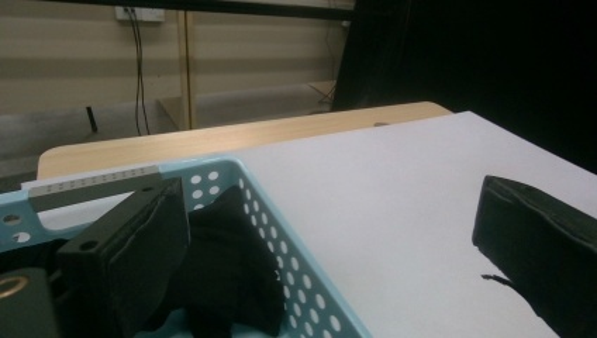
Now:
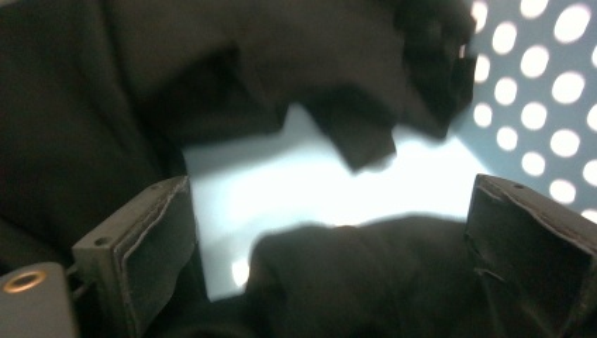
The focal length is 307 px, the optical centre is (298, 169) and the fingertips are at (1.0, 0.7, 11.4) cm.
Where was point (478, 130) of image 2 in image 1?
[293, 332]
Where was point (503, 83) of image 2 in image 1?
[295, 305]
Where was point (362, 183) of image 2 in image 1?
out of view
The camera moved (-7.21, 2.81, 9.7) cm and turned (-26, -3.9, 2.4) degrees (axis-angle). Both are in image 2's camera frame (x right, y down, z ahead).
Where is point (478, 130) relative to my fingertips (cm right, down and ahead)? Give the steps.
In image 1: (293, 332)
Lens distortion: small
With the camera's turn undone = (293, 332) rotated by (26, 3.9, -2.4) degrees = (317, 179)
Shift in x = 317 - 478 = -161 px
Pixels from centre = 317 - 298 = 19 px
Depth = (focal length * move right - pixels from centre * move ahead) / shift = (307 * (-7.21) - 19 * 9.7) / (-161) = (-2213.47 - 184.3) / (-161) = -2397.77 / (-161) = 14.9 cm
Right of the camera = (x - centre x) * depth / focal length = (478 - 298) * 14.9 / 307 = 8.7 cm
Down from the camera = (y - centre y) * depth / focal length = (130 - 169) * 14.9 / 307 = -1.9 cm
Offset = (right, down, depth) - fingertips = (8.7, -1.9, 14.9) - (1.0, 0.7, 11.4) = (7.7, -2.6, 3.5) cm
Is that point where the fingertips would close? no
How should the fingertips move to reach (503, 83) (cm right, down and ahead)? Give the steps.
In image 1: (295, 305)
Lens distortion: small
With the camera's turn undone = (295, 305) rotated by (26, 3.9, -2.4) degrees = (318, 157)
Shift in x = 318 - 503 = -185 px
Pixels from centre = 318 - 298 = 20 px
Depth = (focal length * move right - pixels from centre * move ahead) / shift = (307 * (-7.21) - 20 * 9.7) / (-185) = (-2213.47 - 194) / (-185) = -2407.47 / (-185) = 13.0 cm
Right of the camera = (x - centre x) * depth / focal length = (503 - 298) * 13.0 / 307 = 8.7 cm
Down from the camera = (y - centre y) * depth / focal length = (83 - 169) * 13.0 / 307 = -3.6 cm
Offset = (right, down, depth) - fingertips = (8.7, -3.6, 13.0) - (1.0, 0.7, 11.4) = (7.7, -4.3, 1.6) cm
Is that point where the fingertips would close? no
